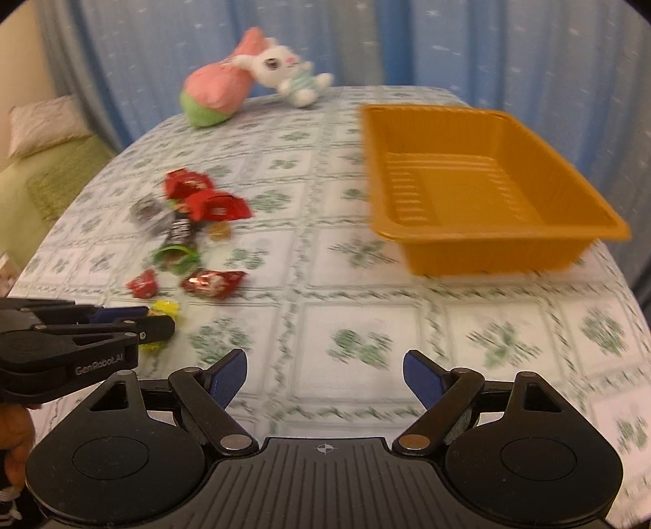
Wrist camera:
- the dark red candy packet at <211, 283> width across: 2 centimetres.
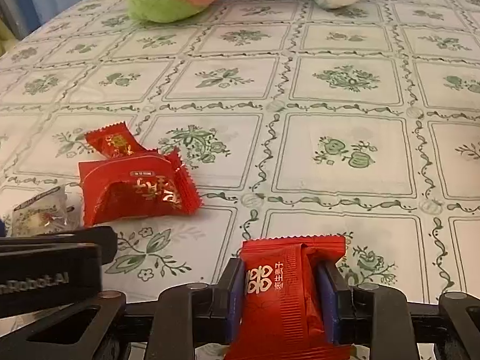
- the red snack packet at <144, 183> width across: 4 centimetres.
